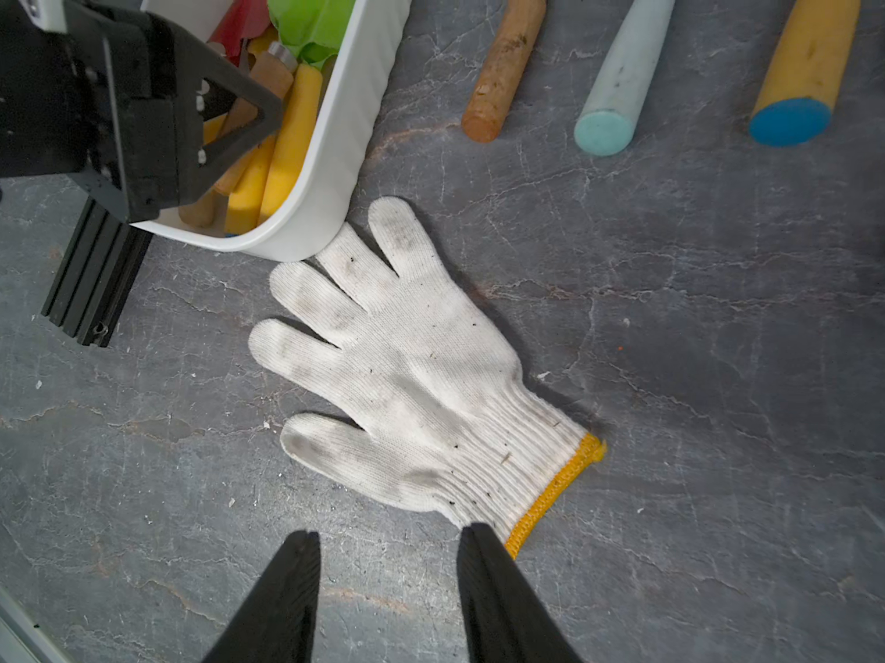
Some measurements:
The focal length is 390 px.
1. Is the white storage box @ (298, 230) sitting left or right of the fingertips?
Left
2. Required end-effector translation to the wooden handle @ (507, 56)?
6.2 centimeters right, then 12.0 centimeters up, then 18.8 centimeters forward
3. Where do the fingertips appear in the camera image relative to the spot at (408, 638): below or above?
Above
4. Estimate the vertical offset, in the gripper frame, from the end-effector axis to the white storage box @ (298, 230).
4.0 centimeters up
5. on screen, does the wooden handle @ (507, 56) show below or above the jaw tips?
Above
